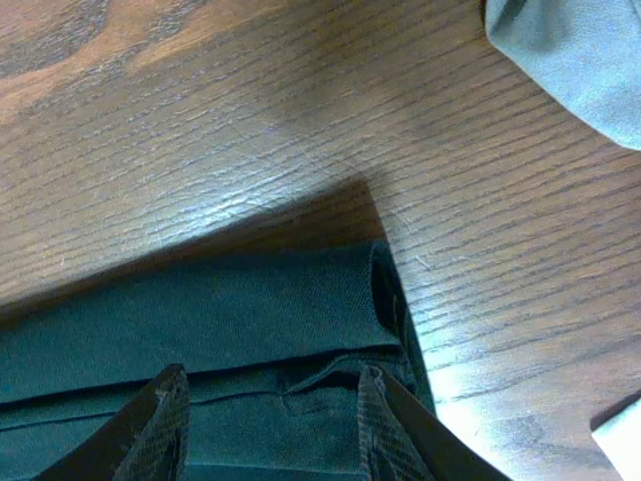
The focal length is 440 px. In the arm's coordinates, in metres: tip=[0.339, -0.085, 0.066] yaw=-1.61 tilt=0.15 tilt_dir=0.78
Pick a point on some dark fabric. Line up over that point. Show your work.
Dark fabric: at (271, 322)
Going straight down, the gripper lands at: (293, 279)
Gap right in the image ≈ -0.007 m
Gap up in the image ≈ -0.016 m
Image right, in the arm's axes = (cos(yaw), sin(yaw)) = (cos(-1.61), sin(-1.61)) = (-0.039, -0.999)
Image up, in the arm's axes = (-sin(yaw), cos(yaw)) = (0.999, -0.039)
Move = gap right × image right + gap up × image up = -0.007 × (-0.039, -0.999) + (-0.016) × (0.999, -0.039) = (-0.016, 0.008) m
Goal = tip + move = (0.339, -0.085) + (-0.016, 0.008) = (0.323, -0.077) m
Distance to move = √((-0.016)² + 0.008²) = 0.018 m
Already lined up (within 0.02 m)? 0.018 < 0.02, so yes
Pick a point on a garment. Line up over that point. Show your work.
Garment: at (610, 52)
Going straight down, the gripper lands at: (293, 279)
Gap right in the image ≈ 0.081 m
Gap up in the image ≈ 0.074 m
Image right, in the arm's axes = (cos(yaw), sin(yaw)) = (cos(-1.61), sin(-1.61)) = (-0.039, -0.999)
Image up, in the arm's axes = (-sin(yaw), cos(yaw)) = (0.999, -0.039)
Move = gap right × image right + gap up × image up = 0.081 × (-0.039, -0.999) + 0.074 × (0.999, -0.039) = (0.071, -0.084) m
Goal = tip + move = (0.339, -0.085) + (0.071, -0.084) = (0.410, -0.169) m
Distance to move = √(0.071² + (-0.084)²) = 0.110 m
Already lined up (within 0.02 m)? 0.110 ≥ 0.02, so no
